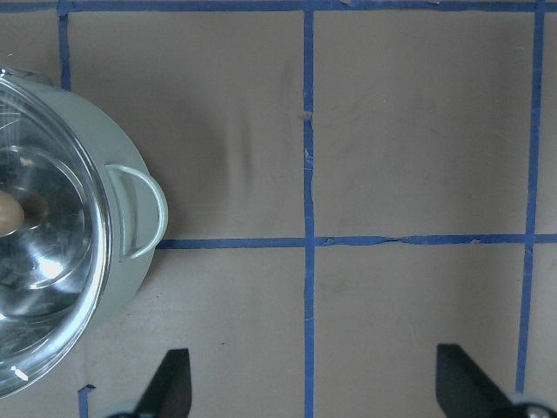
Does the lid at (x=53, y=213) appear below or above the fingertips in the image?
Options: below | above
above
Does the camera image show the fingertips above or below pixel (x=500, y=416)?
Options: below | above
above
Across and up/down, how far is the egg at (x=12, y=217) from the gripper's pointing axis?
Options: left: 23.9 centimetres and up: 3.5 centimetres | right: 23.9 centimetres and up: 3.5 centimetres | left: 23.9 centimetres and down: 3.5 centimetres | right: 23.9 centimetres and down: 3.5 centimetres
left: 23.9 centimetres and up: 3.5 centimetres
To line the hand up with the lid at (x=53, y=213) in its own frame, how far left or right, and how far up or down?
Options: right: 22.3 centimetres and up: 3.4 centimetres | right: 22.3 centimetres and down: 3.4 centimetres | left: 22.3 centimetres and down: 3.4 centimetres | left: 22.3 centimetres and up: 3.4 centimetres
left: 22.3 centimetres and up: 3.4 centimetres
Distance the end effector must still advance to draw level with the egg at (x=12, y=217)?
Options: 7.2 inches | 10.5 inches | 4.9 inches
7.2 inches
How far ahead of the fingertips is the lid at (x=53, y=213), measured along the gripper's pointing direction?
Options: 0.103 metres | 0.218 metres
0.218 metres
